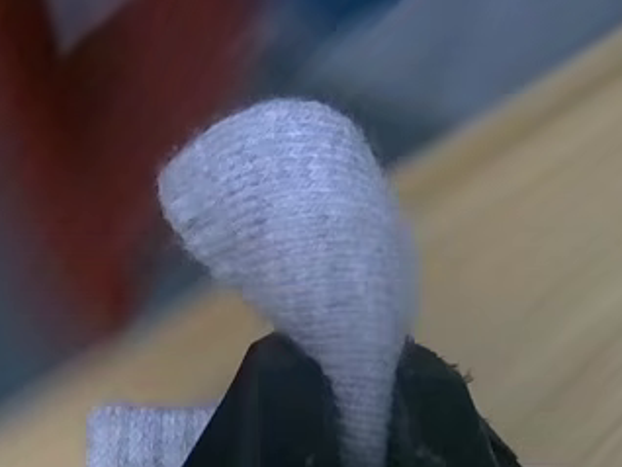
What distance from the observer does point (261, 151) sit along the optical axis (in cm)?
7.8

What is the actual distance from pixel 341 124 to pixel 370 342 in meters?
0.02

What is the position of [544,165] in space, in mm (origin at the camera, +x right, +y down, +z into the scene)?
(70, -20, 239)

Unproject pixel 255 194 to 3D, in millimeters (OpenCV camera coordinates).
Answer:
(-6, -4, 76)

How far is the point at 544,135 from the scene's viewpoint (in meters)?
0.25

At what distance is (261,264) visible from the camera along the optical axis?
7.6 centimetres

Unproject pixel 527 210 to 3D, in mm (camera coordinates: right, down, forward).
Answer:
(62, -6, 226)

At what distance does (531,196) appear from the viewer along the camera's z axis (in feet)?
0.75

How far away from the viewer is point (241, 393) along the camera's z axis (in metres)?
0.07

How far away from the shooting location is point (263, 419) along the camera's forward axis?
69 millimetres

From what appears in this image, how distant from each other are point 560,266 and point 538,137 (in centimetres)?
5.3

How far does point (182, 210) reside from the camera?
7.9 centimetres

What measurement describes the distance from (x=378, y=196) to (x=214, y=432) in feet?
0.10

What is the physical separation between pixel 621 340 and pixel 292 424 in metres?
0.15

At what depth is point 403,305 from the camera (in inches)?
3.09

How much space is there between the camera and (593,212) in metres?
0.23
